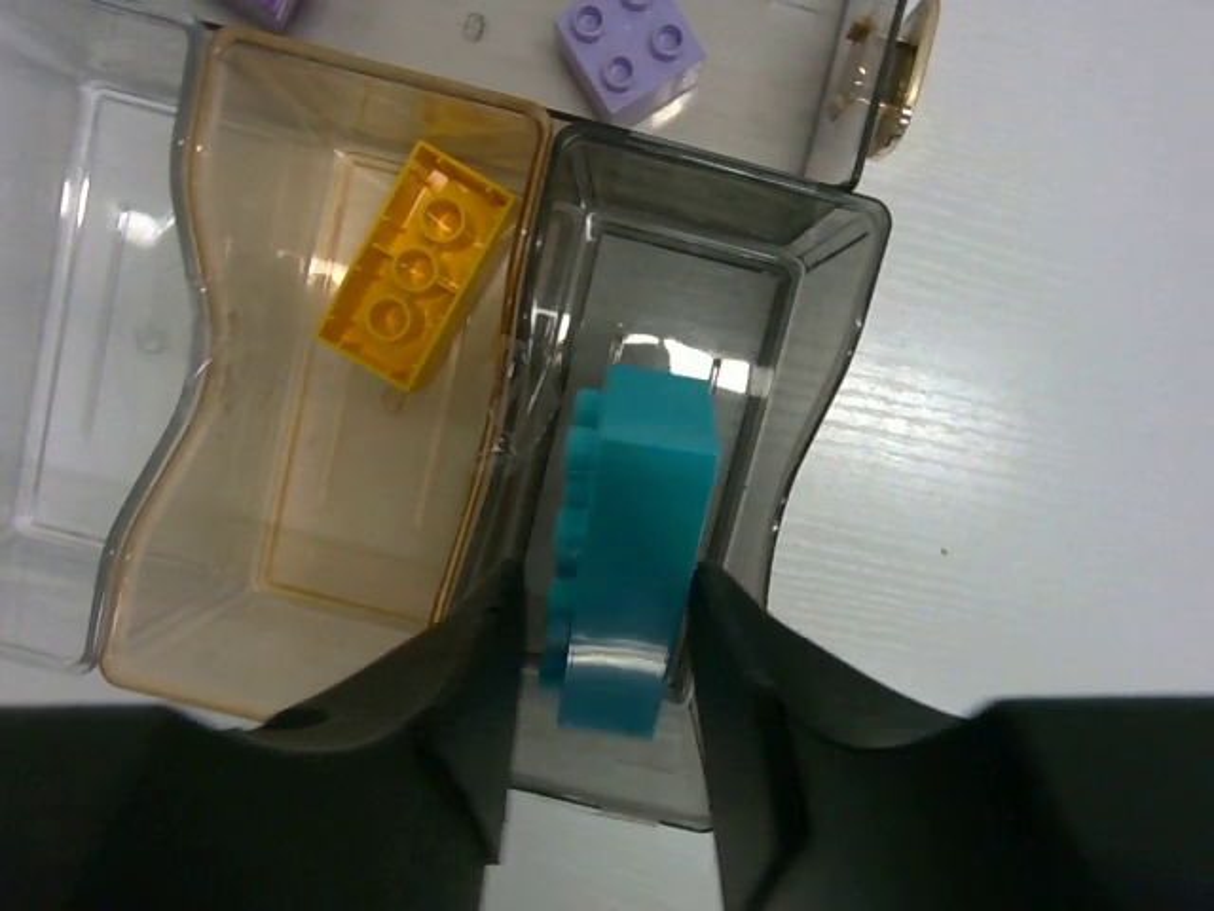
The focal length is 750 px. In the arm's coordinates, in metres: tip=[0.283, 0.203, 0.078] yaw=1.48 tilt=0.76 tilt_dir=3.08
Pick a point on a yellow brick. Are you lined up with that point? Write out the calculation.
Yellow brick: pixel (418, 262)
Spot straight below the gripper: (606, 577)
Gap right in the picture ≈ -0.056 m
Gap up in the picture ≈ 0.075 m
Picture right, in the arm's axes = (cos(yaw), sin(yaw)) = (cos(1.48), sin(1.48)) = (0.091, 0.996)
Picture up, in the arm's axes = (-sin(yaw), cos(yaw)) = (-0.996, 0.091)
Move = gap right * picture right + gap up * picture up = -0.056 * (0.091, 0.996) + 0.075 * (-0.996, 0.091) = (-0.080, -0.049) m
Goal = tip + move = (0.283, 0.203) + (-0.080, -0.049) = (0.203, 0.154) m
Length of the move = sqrt((-0.080)^2 + (-0.049)^2) = 0.094 m
Lined up (within 0.02 m)? 0.094 >= 0.02, so no
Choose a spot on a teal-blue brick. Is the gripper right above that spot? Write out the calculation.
Teal-blue brick: pixel (636, 532)
Spot straight below the gripper: (606, 577)
Gap right in the picture ≈ 0.006 m
Gap up in the picture ≈ 0.012 m
Picture right, in the arm's axes = (cos(yaw), sin(yaw)) = (cos(1.48), sin(1.48)) = (0.091, 0.996)
Picture up, in the arm's axes = (-sin(yaw), cos(yaw)) = (-0.996, 0.091)
Move = gap right * picture right + gap up * picture up = 0.006 * (0.091, 0.996) + 0.012 * (-0.996, 0.091) = (-0.011, 0.007) m
Goal = tip + move = (0.283, 0.203) + (-0.011, 0.007) = (0.272, 0.210) m
Length of the move = sqrt((-0.011)^2 + 0.007^2) = 0.013 m
Lined up (within 0.02 m)? 0.013 < 0.02, so yes
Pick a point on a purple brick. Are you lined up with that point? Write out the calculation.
Purple brick: pixel (628, 46)
Spot straight below the gripper: (606, 577)
Gap right in the picture ≈ 0.005 m
Gap up in the picture ≈ 0.133 m
Picture right, in the arm's axes = (cos(yaw), sin(yaw)) = (cos(1.48), sin(1.48)) = (0.091, 0.996)
Picture up, in the arm's axes = (-sin(yaw), cos(yaw)) = (-0.996, 0.091)
Move = gap right * picture right + gap up * picture up = 0.005 * (0.091, 0.996) + 0.133 * (-0.996, 0.091) = (-0.132, 0.017) m
Goal = tip + move = (0.283, 0.203) + (-0.132, 0.017) = (0.151, 0.220) m
Length of the move = sqrt((-0.132)^2 + 0.017^2) = 0.133 m
Lined up (within 0.02 m)? 0.133 >= 0.02, so no
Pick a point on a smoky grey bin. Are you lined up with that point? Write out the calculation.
Smoky grey bin: pixel (795, 247)
Spot straight below the gripper: (606, 577)
Gap right in the picture ≈ 0.054 m
Gap up in the picture ≈ 0.079 m
Picture right, in the arm's axes = (cos(yaw), sin(yaw)) = (cos(1.48), sin(1.48)) = (0.091, 0.996)
Picture up, in the arm's axes = (-sin(yaw), cos(yaw)) = (-0.996, 0.091)
Move = gap right * picture right + gap up * picture up = 0.054 * (0.091, 0.996) + 0.079 * (-0.996, 0.091) = (-0.074, 0.061) m
Goal = tip + move = (0.283, 0.203) + (-0.074, 0.061) = (0.209, 0.264) m
Length of the move = sqrt((-0.074)^2 + 0.061^2) = 0.096 m
Lined up (within 0.02 m)? 0.096 >= 0.02, so no
